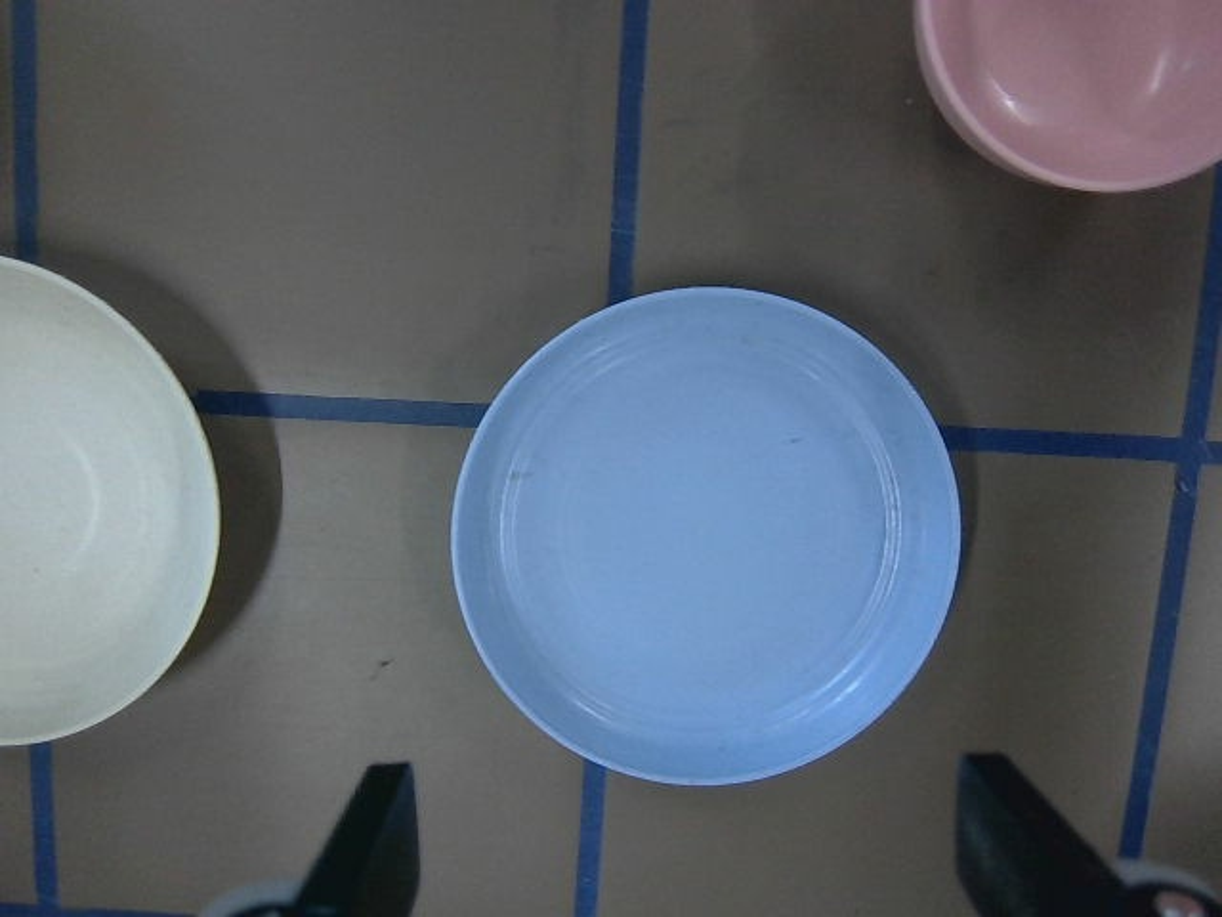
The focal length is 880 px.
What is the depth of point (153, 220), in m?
0.352
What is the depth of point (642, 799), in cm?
38.4
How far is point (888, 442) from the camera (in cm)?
34.7
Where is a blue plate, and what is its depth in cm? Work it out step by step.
Location: (707, 533)
Endpoints: (453, 535), (959, 535)
Span in the image = 959 - 453 = 506 px
True span: about 20.2 cm
Distance from the camera = focal length * true span / span in the image = 880 * 20.2 / 506 = 35.1 cm
